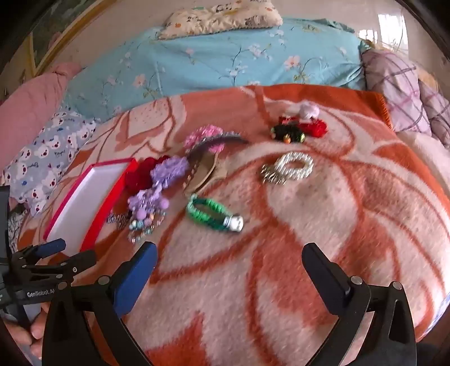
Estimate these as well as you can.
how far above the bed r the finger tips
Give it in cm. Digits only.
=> 6.8
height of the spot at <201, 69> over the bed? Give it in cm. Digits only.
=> 18.4
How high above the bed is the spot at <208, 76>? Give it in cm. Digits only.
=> 15.1
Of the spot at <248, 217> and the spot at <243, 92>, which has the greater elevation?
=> spot at <243, 92>
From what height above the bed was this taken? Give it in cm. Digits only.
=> 18.1
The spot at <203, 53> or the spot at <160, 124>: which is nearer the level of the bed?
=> spot at <160, 124>
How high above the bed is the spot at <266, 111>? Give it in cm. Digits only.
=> 1.8
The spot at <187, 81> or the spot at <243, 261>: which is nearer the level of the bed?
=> spot at <243, 261>
